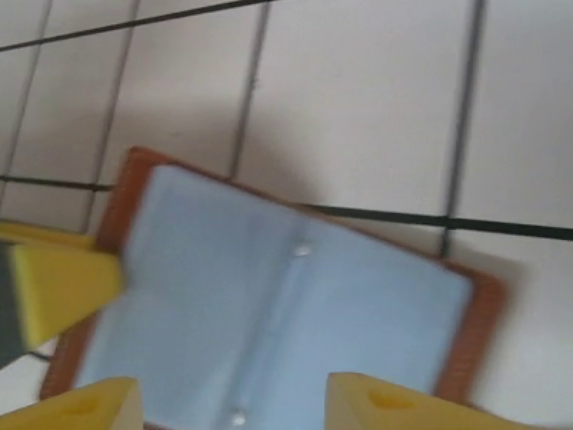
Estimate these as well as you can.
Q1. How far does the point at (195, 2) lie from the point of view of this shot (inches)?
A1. About 11.7 inches.

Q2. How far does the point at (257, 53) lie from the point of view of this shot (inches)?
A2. About 10.4 inches.

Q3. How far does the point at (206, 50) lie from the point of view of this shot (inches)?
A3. About 11.2 inches.

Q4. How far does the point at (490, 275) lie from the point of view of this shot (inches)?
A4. About 7.5 inches.

